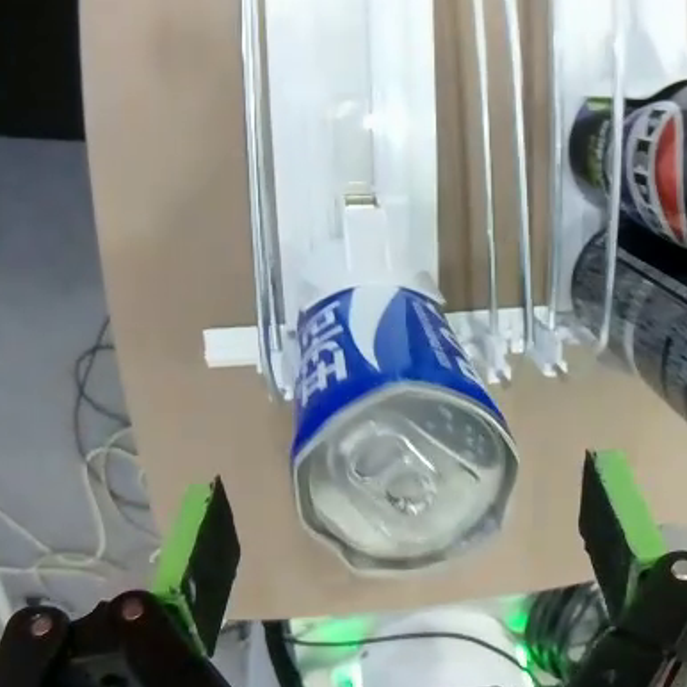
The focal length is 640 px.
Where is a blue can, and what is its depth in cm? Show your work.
Position in the image: (374, 379)
Edges: (294, 428), (508, 428)
Apparent span = 508 - 294 = 214 px
Real span ~ 4.7 cm
Depth = focal length * real span / apparent span = 640 * 4.7 / 214 = 14.1 cm
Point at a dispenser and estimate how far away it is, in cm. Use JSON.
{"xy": [387, 57], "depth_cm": 24.1}
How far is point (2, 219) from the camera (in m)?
1.098
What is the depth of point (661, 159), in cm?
17.7
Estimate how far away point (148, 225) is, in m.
0.253
